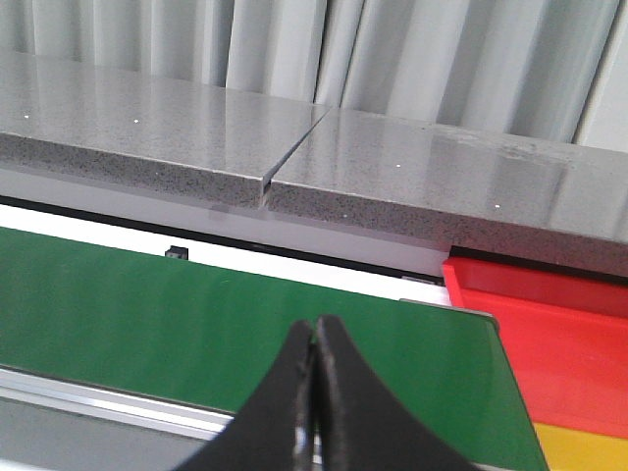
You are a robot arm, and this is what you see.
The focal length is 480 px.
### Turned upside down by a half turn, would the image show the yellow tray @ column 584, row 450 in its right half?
No.

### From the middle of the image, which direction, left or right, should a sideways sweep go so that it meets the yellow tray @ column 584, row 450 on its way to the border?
Right.

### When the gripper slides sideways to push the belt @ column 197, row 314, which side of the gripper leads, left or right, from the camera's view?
Left.

